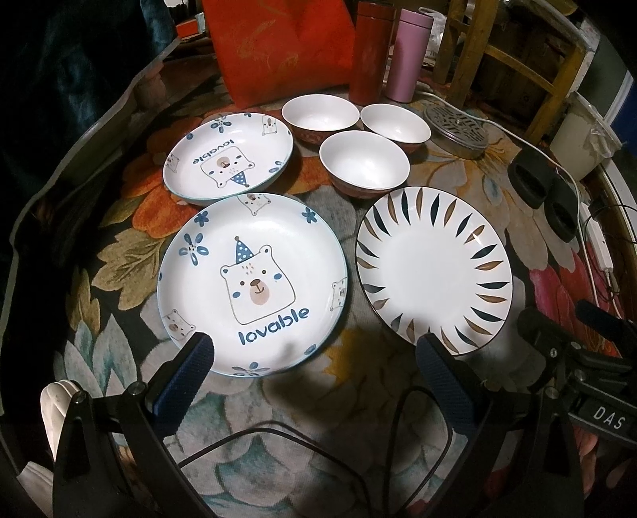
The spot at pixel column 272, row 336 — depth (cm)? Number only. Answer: 22.4
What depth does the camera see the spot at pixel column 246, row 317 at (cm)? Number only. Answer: 23.1
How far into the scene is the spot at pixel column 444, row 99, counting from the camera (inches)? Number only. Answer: 18.2
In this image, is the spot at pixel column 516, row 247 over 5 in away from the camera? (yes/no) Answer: yes
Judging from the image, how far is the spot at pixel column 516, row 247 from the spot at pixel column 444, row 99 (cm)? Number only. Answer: 43.5
